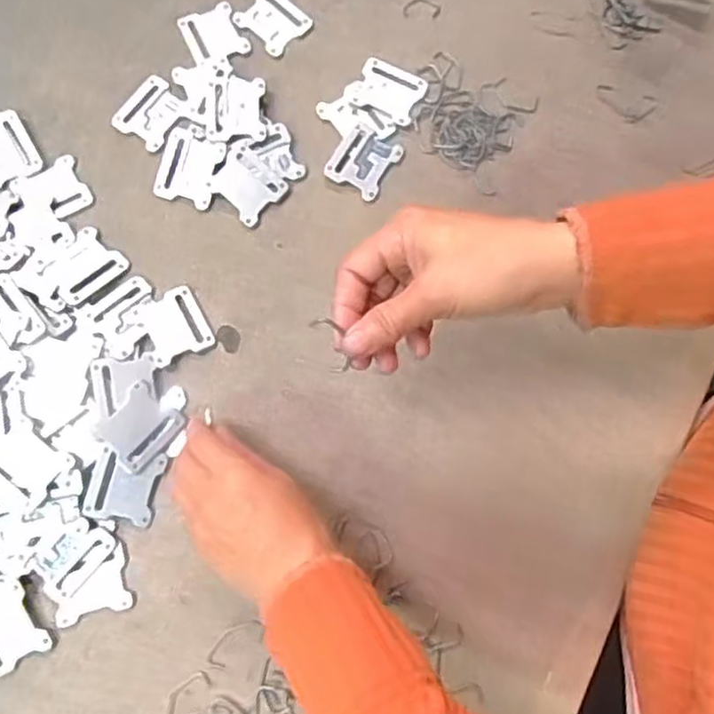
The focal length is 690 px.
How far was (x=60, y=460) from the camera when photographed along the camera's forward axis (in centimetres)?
45.9

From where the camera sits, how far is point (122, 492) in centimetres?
46.4

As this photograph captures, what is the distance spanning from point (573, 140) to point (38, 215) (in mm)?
408

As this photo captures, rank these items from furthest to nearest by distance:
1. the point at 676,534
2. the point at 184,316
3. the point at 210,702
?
the point at 184,316 > the point at 210,702 > the point at 676,534

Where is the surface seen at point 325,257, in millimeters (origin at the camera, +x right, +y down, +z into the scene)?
(-23, -73, 506)

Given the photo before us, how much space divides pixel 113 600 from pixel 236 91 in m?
0.369

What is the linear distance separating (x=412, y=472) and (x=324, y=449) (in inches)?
2.46

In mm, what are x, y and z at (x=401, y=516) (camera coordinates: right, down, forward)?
(30, 107, 473)

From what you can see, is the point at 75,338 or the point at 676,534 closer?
the point at 676,534

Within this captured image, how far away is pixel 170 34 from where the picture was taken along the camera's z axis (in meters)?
0.545

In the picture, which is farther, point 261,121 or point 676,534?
point 261,121

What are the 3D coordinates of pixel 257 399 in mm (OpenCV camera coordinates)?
(-70, 29, 488)

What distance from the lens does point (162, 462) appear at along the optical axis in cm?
47.2

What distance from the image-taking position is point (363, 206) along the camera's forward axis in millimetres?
518

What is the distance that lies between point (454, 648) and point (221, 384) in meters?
0.236

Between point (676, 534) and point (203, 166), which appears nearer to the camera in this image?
point (676, 534)

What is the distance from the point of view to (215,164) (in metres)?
0.509

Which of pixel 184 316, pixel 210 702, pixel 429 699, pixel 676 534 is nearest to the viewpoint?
pixel 429 699

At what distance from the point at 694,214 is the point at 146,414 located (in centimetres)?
35.3

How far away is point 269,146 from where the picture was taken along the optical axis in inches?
20.24

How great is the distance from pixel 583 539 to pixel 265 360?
9.91 inches

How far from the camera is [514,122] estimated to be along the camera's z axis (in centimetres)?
53.4

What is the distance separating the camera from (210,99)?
0.512 m
